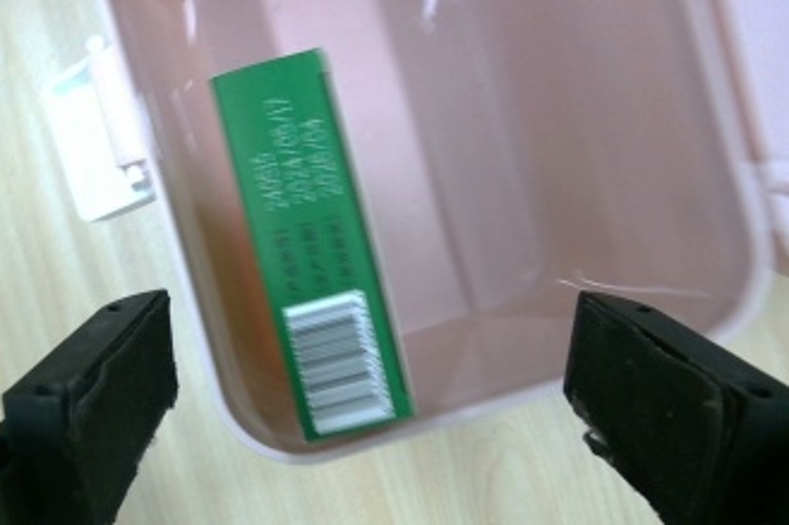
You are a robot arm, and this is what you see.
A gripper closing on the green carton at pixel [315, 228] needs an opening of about 2.7 cm.
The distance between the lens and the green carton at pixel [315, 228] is 12.5 cm.
